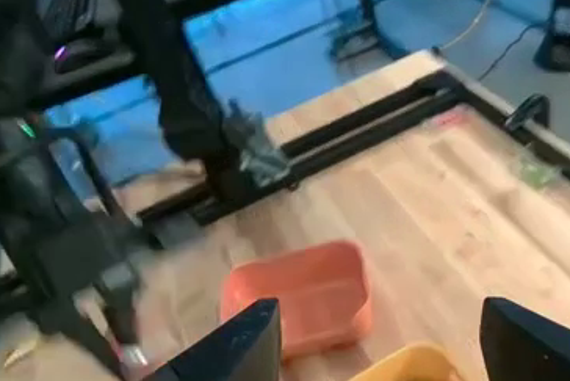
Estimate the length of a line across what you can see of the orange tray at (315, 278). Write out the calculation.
Actual size: about 11.5 cm
Edges: (283, 256), (308, 354)
Size in the image = sqrt((308 - 283)^2 + (354 - 256)^2) = 101 px
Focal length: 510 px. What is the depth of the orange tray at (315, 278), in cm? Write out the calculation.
Depth = focal length * actual size / size in the image = 510 * 11.5 / 101 = 58.1 cm
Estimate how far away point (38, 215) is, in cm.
33.0
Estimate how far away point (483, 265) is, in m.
0.570
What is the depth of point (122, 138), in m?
2.512
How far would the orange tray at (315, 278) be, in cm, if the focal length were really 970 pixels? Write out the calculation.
Depth = focal length * actual size / size in the image = 970 * 11.5 / 101 = 110.4 cm
